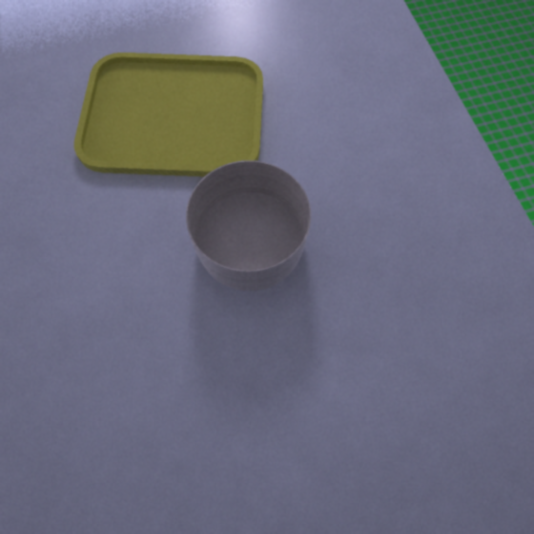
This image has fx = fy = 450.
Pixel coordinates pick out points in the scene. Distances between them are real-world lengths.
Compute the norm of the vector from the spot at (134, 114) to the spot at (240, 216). 17.5 cm
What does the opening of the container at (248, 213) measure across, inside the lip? 10.6 cm
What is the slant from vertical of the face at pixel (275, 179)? 1°
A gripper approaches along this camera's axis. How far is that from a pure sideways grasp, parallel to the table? 68°
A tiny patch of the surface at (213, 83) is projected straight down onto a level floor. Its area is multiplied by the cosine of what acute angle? 0°
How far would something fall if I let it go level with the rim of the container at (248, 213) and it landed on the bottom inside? 5.0 cm
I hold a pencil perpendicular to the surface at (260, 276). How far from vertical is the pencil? 89°
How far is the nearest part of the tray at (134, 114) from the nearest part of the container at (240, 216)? 2.3 cm
